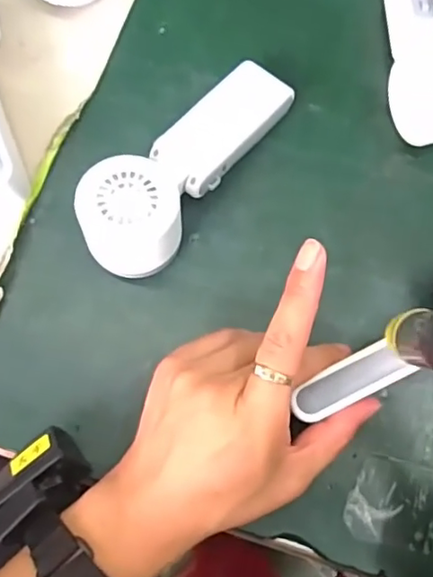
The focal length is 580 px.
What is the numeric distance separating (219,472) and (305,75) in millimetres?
276

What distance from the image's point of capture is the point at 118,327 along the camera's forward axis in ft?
1.210

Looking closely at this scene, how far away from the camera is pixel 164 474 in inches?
11.17

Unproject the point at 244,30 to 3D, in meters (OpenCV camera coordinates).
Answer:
(0.021, -0.186, 0.421)

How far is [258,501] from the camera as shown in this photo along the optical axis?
285mm

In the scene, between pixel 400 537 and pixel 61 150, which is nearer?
pixel 400 537

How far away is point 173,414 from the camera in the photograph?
0.284m

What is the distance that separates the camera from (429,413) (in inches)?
13.36

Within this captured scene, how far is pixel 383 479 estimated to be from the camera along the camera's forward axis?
329mm

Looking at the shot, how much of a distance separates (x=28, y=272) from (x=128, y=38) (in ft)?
0.599

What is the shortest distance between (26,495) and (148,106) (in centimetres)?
26.3

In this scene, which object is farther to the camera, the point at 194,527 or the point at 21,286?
the point at 21,286

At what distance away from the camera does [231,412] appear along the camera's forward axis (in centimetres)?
26.5

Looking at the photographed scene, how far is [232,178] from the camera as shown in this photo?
38.2cm

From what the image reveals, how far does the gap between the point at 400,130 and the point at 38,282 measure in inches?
10.12

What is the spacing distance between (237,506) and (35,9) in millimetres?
365

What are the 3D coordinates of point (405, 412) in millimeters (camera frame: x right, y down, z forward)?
(113, 74, 339)

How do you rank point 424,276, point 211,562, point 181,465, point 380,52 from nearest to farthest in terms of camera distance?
point 181,465 → point 424,276 → point 380,52 → point 211,562

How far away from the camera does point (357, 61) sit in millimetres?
406

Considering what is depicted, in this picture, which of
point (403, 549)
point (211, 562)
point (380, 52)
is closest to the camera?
point (403, 549)

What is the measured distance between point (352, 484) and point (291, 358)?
114 mm

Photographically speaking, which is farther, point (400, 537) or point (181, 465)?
point (400, 537)

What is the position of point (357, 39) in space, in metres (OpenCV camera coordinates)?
(0.101, -0.176, 0.410)
